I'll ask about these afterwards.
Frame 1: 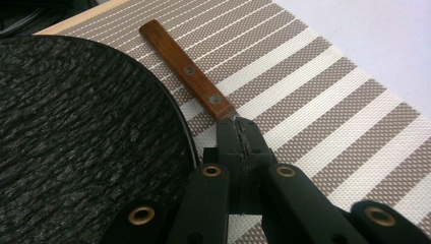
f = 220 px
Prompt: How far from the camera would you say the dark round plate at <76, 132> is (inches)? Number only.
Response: 4.8

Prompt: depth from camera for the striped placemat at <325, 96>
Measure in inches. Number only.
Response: 5.5

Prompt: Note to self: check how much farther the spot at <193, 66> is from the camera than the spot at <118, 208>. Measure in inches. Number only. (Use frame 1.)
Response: 1.3

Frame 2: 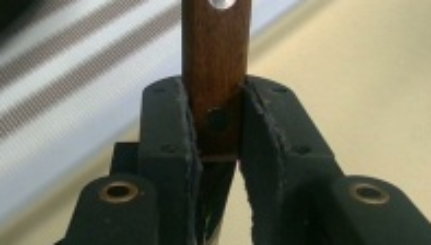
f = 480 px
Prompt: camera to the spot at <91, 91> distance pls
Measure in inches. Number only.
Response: 8.9

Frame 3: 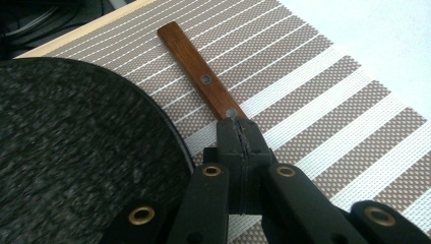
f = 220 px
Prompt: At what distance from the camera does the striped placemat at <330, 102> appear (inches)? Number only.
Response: 5.1

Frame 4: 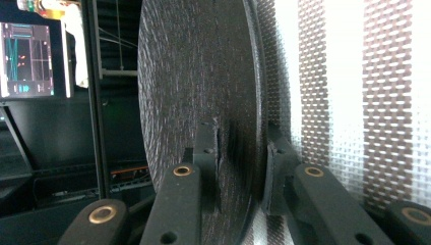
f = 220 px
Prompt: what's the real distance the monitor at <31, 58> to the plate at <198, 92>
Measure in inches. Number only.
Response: 53.8

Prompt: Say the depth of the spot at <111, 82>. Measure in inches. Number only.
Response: 49.8

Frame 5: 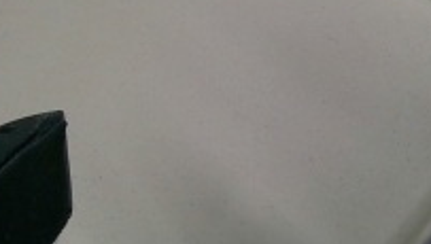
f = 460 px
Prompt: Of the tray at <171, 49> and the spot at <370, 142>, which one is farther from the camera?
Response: tray at <171, 49>

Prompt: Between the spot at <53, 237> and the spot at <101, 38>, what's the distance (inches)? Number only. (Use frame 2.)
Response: 4.0

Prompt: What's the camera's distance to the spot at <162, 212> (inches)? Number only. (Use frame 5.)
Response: 6.2

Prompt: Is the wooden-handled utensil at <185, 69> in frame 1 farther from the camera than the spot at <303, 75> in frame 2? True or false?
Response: false

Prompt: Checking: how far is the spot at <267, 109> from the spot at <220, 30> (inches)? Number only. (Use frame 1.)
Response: 2.9

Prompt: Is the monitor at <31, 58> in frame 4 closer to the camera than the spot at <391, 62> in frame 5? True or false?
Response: false

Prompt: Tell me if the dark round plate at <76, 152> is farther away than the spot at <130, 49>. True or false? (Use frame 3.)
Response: false

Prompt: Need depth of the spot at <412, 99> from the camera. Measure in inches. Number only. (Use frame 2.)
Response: 10.2

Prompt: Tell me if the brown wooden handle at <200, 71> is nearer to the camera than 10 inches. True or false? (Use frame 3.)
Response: true

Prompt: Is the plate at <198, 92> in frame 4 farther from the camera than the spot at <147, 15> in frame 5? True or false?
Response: false

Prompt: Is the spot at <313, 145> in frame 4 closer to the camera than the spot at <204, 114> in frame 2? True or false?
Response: true

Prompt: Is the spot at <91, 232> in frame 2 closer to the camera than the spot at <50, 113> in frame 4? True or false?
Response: true

